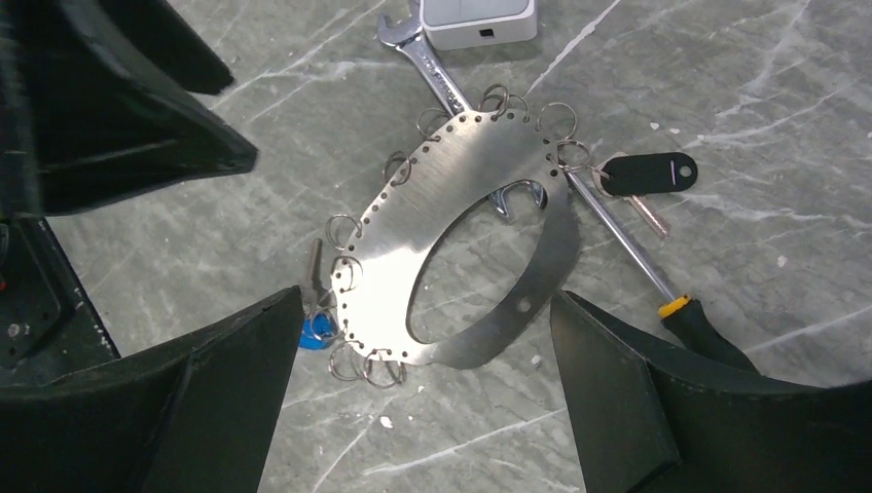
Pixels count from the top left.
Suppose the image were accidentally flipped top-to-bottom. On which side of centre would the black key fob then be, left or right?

right

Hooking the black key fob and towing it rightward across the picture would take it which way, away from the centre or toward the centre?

away from the centre

